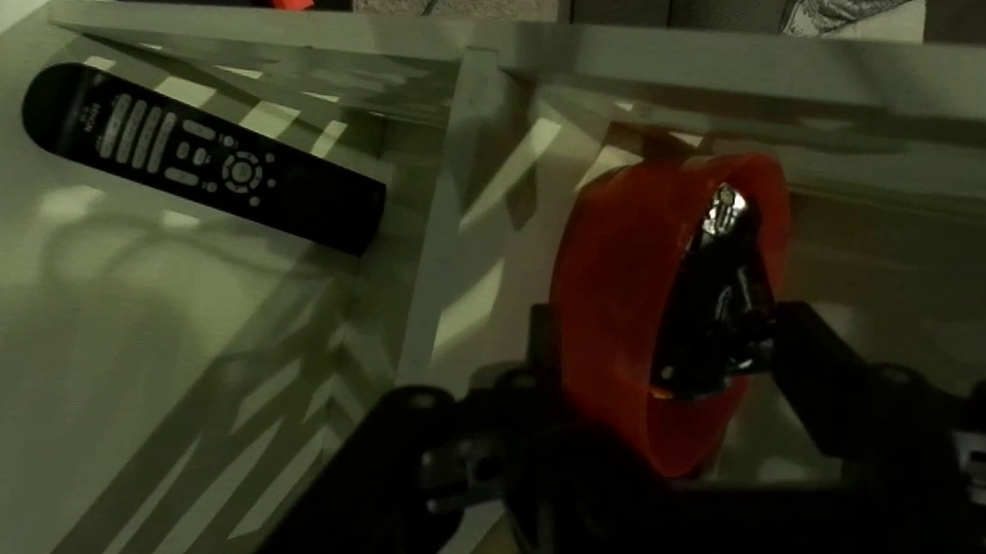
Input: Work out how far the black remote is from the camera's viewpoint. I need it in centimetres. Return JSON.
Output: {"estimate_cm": 39.5}
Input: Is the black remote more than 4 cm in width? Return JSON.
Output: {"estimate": true}
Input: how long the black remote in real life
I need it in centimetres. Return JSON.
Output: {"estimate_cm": 23.6}
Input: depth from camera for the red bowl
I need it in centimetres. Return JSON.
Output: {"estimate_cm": 20.3}
